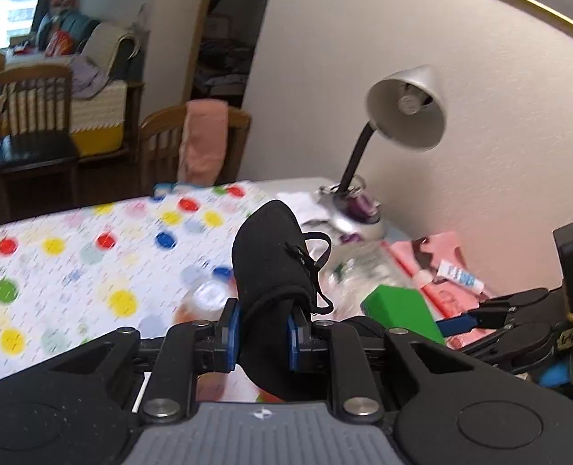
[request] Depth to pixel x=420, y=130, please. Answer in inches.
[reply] It's roughly 21.2 inches from the lens.
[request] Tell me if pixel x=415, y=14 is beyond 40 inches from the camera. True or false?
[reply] false
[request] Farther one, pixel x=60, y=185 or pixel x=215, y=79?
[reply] Pixel x=215, y=79 sits farther back.
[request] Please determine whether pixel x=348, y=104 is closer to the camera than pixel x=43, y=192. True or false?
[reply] true
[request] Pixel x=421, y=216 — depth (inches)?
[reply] 33.8 inches, roughly.
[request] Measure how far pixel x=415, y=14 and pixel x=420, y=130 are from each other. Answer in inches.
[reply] 16.5 inches
